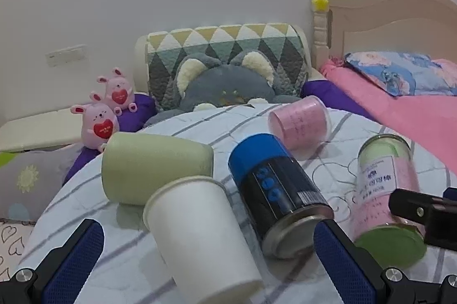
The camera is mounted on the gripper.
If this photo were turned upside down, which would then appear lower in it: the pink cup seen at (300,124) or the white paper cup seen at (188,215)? the pink cup
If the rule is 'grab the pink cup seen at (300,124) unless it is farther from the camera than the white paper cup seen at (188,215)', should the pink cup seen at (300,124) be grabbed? no
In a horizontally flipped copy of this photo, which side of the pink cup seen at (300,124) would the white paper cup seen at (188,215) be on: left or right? right
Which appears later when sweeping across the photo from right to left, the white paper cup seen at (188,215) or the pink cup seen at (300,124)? the white paper cup
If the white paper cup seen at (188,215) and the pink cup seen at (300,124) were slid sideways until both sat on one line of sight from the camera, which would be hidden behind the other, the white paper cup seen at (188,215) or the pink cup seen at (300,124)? the pink cup
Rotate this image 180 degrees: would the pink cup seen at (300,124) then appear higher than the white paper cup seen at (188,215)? no
